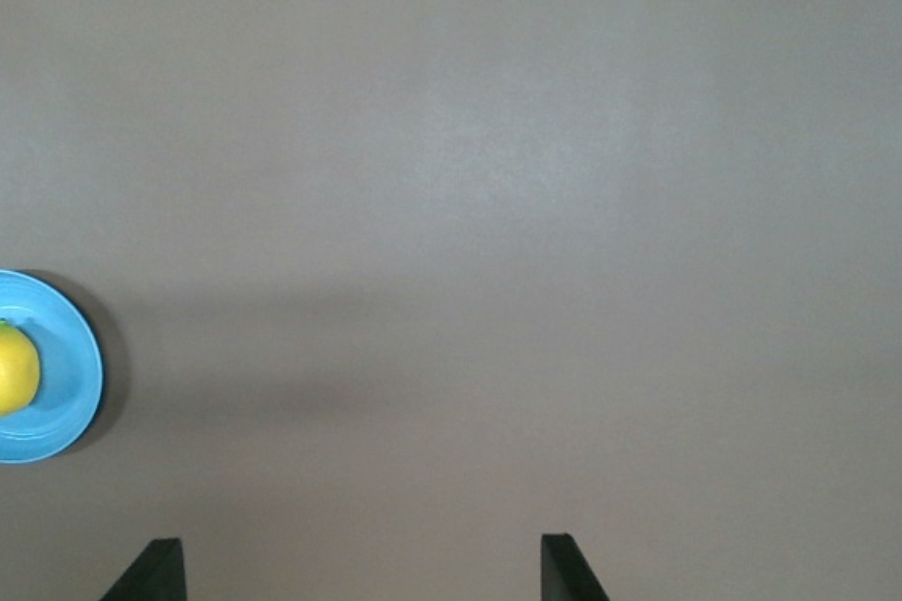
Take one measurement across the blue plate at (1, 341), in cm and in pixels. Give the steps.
Real span ≈ 19.6 cm
Opposite edges: (1, 269), (1, 460)
Span in the image = 460 - 269 = 191 px
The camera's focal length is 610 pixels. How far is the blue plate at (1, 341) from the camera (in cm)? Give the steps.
Depth = focal length * real span / span in the image = 610 * 19.6 / 191 = 62.6 cm
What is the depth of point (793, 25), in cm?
56.0
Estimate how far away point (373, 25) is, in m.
0.562
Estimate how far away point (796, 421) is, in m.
0.628
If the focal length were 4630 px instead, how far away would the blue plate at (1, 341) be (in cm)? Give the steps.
Depth = focal length * real span / span in the image = 4630 * 19.6 / 191 = 475.1 cm
